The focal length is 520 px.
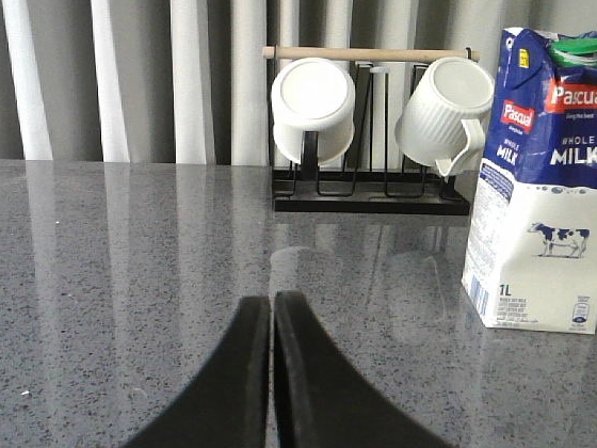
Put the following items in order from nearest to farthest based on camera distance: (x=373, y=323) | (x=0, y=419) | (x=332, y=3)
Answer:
(x=0, y=419), (x=373, y=323), (x=332, y=3)

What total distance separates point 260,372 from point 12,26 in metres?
0.782

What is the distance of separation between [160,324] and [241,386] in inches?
12.31

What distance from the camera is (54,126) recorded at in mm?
752

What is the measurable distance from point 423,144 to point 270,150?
0.274 meters

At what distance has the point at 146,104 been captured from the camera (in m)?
0.755

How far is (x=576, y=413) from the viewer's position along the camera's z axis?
302 millimetres

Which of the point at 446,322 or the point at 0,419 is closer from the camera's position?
the point at 0,419

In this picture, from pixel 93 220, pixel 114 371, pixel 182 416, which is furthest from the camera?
pixel 93 220

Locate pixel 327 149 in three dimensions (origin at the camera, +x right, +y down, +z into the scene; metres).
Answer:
(0.031, -0.079, 0.557)

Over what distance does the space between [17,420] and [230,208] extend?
34.5 centimetres

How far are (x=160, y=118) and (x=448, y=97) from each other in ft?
1.445

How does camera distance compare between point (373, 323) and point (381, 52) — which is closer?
point (373, 323)

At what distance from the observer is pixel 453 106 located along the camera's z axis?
513 millimetres

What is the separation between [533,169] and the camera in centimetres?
33.0

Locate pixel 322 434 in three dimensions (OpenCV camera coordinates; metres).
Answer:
(0.003, 0.026, 0.066)

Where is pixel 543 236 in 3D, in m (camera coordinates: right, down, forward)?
(0.158, 0.008, 0.345)

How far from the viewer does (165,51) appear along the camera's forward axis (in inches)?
29.49

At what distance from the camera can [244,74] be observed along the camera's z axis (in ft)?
2.381

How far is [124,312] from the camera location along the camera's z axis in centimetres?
38.6

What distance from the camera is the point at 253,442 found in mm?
68

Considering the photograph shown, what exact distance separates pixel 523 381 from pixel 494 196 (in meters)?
0.124

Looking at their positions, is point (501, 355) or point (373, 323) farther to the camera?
point (373, 323)
